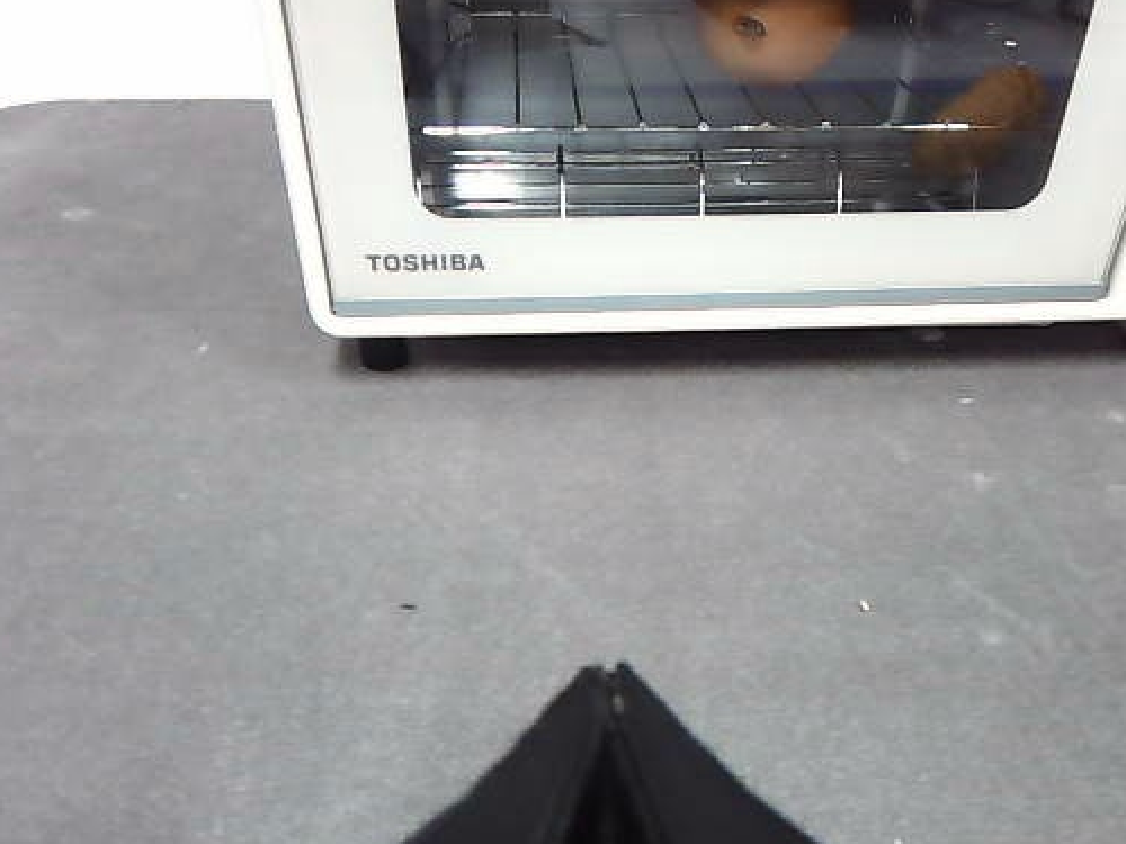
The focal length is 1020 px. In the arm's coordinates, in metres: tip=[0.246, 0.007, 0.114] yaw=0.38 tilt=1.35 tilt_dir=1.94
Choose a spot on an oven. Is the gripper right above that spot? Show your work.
Oven: at (1115, 196)
Going straight down, the gripper lands: below the picture
Error right in the picture ≈ 0.184 m
Error up in the picture ≈ 0.280 m
Picture right, in the arm's axes = (cos(yaw), sin(yaw)) = (cos(0.38), sin(0.38)) = (0.929, 0.371)
Picture up, in the arm's axes = (-sin(yaw), cos(yaw)) = (-0.371, 0.929)
Move = error right * picture right + error up * picture up = 0.184 * (0.929, 0.371) + 0.280 * (-0.371, 0.929) = (0.067, 0.328) m
New position = tip + move = (0.246, 0.007) + (0.067, 0.328) = (0.313, 0.335) m
Length of the move = sqrt(0.067^2 + 0.328^2) = 0.335 m
Lined up (within 0.02 m)? 0.335 >= 0.02, so no
